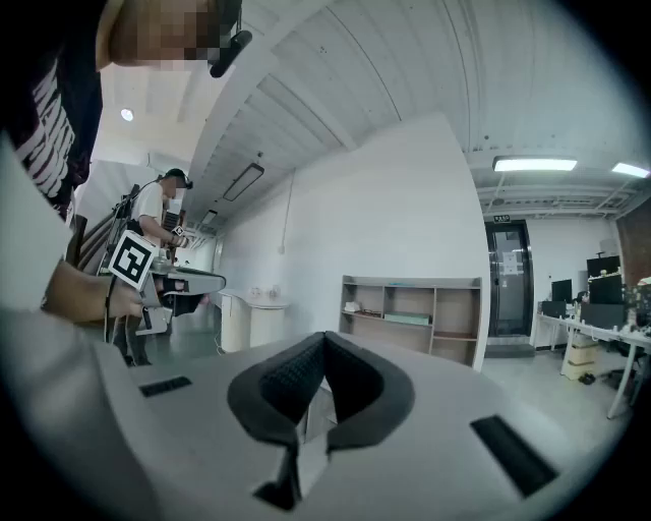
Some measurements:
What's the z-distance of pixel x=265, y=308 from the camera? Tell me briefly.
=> Around 45.4 inches.
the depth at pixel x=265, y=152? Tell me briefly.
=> Looks like 68.5 inches.
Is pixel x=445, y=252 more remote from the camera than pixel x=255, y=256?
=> No
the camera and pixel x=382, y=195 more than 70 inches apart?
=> No
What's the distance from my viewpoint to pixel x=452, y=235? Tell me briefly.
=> About 31.7 inches from the camera.
